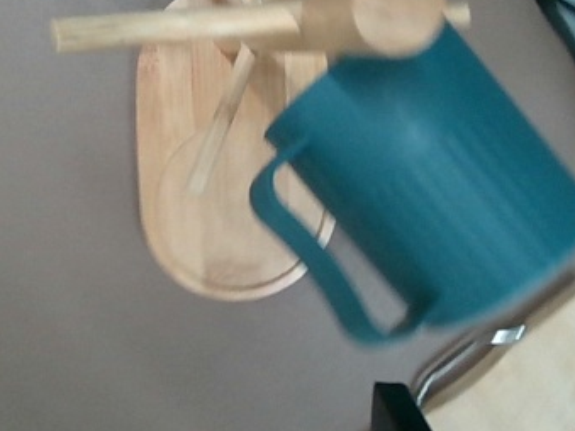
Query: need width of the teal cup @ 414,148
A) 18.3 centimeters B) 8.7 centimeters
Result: B
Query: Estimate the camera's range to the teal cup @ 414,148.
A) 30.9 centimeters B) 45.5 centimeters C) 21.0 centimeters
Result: C
